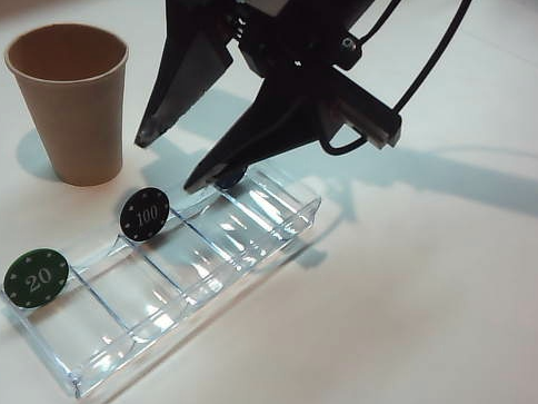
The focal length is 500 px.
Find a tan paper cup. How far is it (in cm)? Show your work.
Location: (67, 68)
Endpoints: (34, 121), (124, 81)
Size in the image = sqrt((124 - 34)^2 + (121 - 81)^2) = 98 px
Physical size: about 6.7 cm
Depth = focal length * physical size / size in the image = 500 * 6.7 / 98 = 34.2 cm
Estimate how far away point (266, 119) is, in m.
0.256
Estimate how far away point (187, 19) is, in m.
0.259
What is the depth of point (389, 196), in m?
0.391
